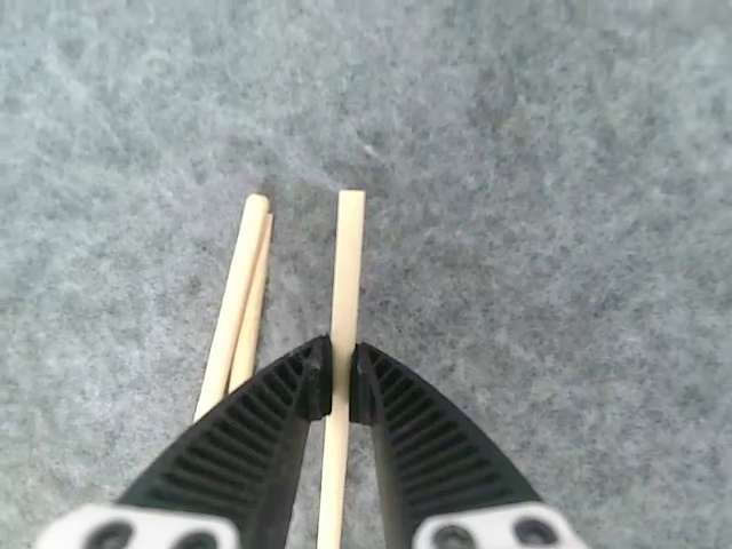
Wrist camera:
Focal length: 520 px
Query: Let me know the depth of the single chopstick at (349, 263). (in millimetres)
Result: I'd say 127 millimetres.
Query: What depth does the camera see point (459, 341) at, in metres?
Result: Approximately 0.131 metres.
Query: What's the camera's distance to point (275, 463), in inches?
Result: Point (275, 463) sits about 3.5 inches away.
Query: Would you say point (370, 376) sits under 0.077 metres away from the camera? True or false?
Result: false
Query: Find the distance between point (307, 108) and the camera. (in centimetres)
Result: Depth: 13.1 centimetres.
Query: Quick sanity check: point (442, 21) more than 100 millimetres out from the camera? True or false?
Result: true
